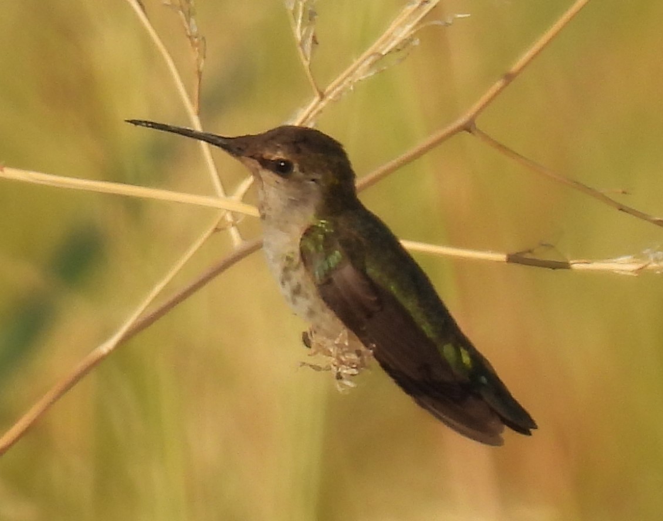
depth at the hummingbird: 223 mm.
